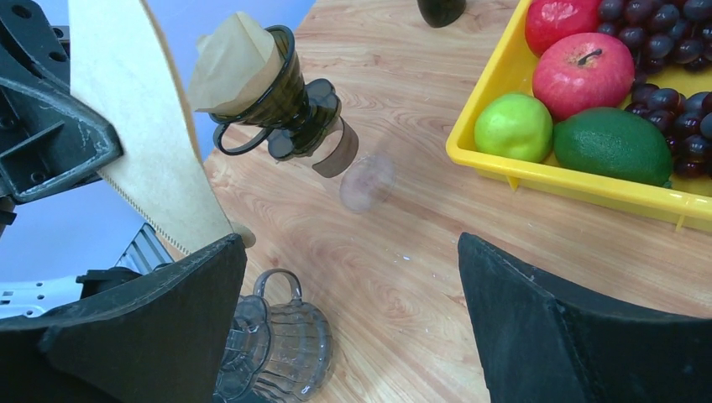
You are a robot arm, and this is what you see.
Under 5 in from my fingertips to the brown paper coffee filter seen at (x=238, y=65)?
Options: No | Yes

No

